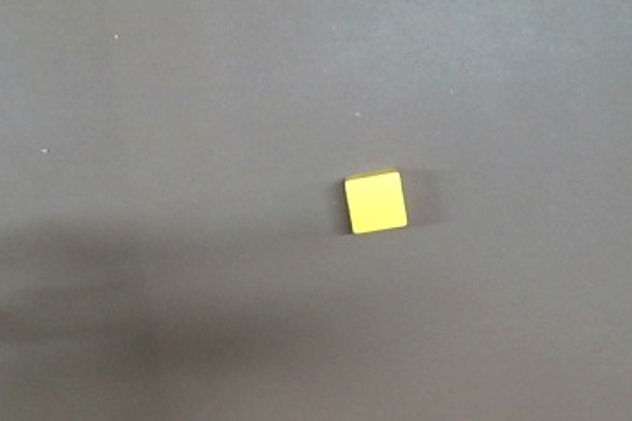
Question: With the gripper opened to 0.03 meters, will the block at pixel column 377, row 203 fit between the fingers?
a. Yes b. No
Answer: b. No

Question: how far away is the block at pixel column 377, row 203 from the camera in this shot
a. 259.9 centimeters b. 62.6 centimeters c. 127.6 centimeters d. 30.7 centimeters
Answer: b. 62.6 centimeters

